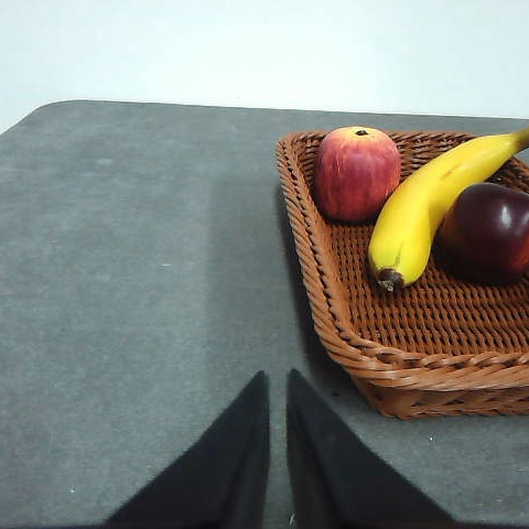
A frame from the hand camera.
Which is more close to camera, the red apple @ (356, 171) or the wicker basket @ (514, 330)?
the wicker basket

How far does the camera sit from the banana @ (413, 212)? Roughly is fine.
approximately 35 cm

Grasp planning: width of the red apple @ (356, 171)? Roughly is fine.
approximately 7 cm

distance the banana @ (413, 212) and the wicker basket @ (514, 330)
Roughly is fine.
approximately 10 cm

